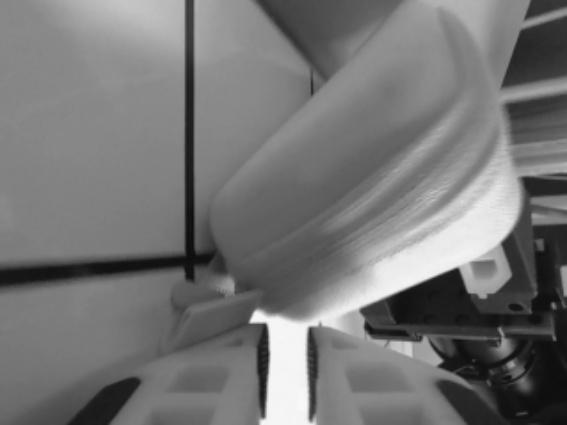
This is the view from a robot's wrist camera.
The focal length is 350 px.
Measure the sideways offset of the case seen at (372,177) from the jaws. 18 mm right to line up with the case seen at (372,177).
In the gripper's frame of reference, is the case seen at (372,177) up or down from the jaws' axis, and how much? Target offset 46 mm up.
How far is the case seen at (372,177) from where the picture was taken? Roughly 75 mm.
